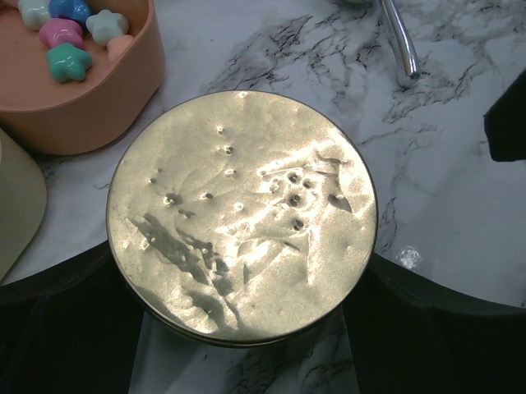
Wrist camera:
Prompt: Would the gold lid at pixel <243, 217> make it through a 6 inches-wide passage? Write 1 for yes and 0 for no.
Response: 1

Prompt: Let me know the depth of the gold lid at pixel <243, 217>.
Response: 3.7 inches

